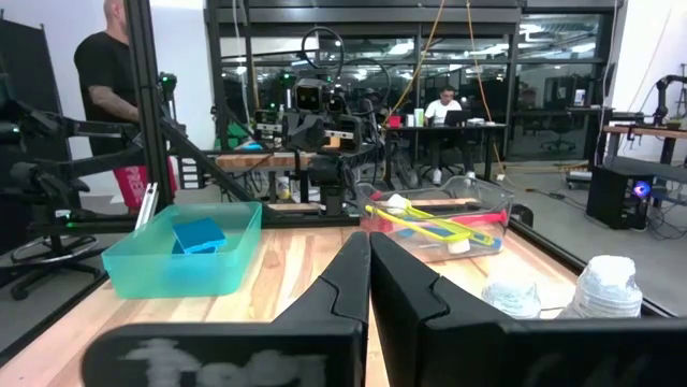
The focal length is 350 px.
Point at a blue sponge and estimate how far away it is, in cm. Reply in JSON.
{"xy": [199, 234], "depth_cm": 55.6}
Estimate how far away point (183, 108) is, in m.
3.684
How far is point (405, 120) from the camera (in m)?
4.020
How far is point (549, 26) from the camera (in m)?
4.493
